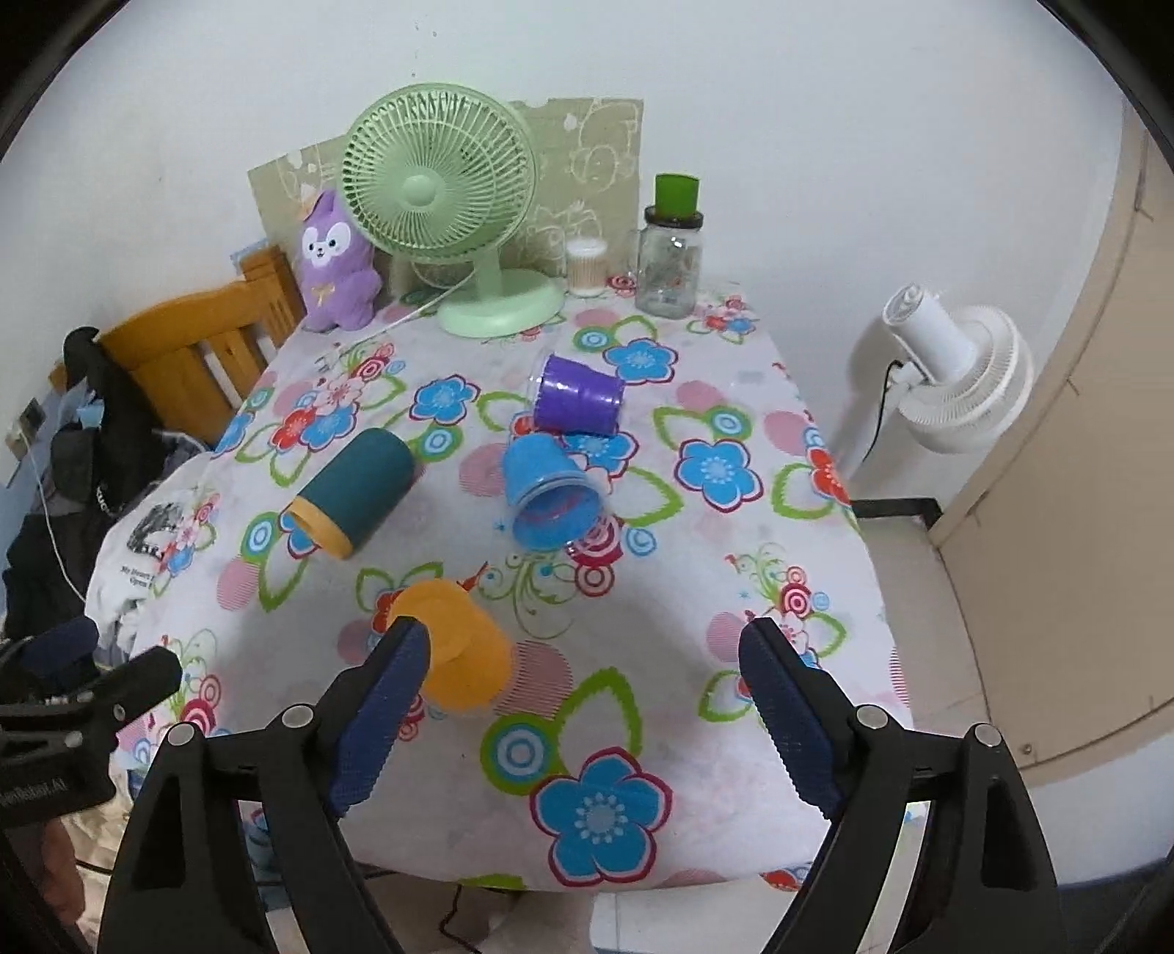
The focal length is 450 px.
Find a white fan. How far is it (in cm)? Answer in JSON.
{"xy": [963, 389], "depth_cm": 49.7}
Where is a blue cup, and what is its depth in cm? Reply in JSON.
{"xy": [552, 508], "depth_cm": 34.4}
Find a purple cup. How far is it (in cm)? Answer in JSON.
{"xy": [577, 398], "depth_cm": 37.6}
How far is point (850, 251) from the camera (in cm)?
56.7
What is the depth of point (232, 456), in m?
0.42
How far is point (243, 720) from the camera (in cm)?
25.0
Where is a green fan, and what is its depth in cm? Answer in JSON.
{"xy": [438, 180], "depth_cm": 32.9}
